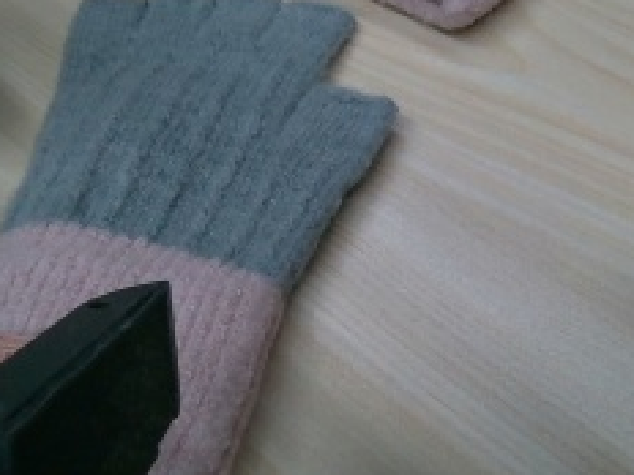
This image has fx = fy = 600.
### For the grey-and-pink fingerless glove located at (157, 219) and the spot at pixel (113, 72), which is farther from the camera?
the spot at pixel (113, 72)

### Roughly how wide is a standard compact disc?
About 12 cm across

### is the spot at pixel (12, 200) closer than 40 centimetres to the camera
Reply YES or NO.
YES

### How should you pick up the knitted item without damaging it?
Pinch a fold gently, without snagging the knit

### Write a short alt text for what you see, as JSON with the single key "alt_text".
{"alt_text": "A knitted two-tone glove lying on a pale wood-grain surface, seen from a robot's wrist camera"}

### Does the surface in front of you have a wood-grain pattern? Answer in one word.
Yes

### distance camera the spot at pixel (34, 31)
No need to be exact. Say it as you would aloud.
twenty-three centimetres

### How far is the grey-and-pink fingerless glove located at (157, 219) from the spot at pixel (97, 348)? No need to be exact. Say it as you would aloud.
nine centimetres

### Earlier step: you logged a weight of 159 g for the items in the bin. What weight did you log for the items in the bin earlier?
I logged a weight of 159 g.

